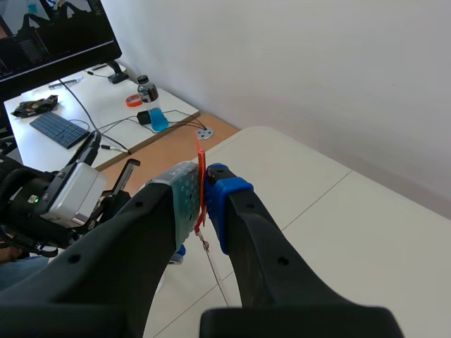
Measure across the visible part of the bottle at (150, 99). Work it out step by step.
Physical span: about 22.5 cm
Opposite edges: (141, 75), (163, 129)
Span in pixels = sqrt((163 - 141)^2 + (129 - 75)^2) = 58 px
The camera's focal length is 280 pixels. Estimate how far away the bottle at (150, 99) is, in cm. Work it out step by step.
Distance = focal length * physical span / span in pixels = 280 * 22.5 / 58 = 108.6 cm
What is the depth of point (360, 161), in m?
0.694
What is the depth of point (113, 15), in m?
1.449
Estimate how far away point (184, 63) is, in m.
1.119
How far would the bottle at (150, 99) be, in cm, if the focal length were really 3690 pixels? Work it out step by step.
Distance = focal length * physical span / span in pixels = 3690 * 22.5 / 58 = 1431.5 cm
